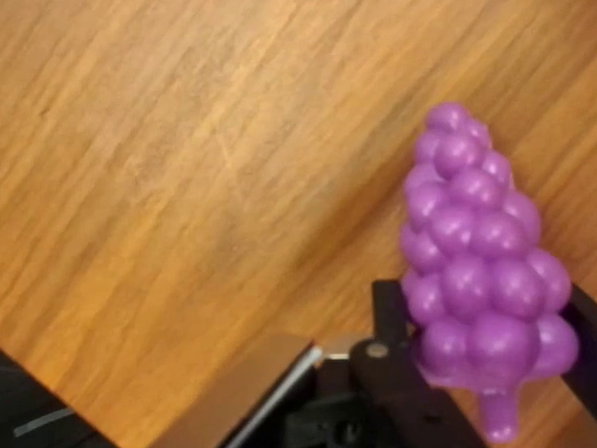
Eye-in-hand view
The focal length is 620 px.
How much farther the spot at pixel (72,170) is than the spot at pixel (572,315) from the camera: 5.6 cm.
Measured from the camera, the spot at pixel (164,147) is 18.8 cm away.
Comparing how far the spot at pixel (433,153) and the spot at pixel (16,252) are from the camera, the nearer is the spot at pixel (433,153).
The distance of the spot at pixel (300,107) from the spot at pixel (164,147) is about 4.2 cm.
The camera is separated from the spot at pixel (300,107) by 17.7 cm.
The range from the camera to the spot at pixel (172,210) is 18.9 cm.
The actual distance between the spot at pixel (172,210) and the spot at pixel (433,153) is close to 8.0 cm.
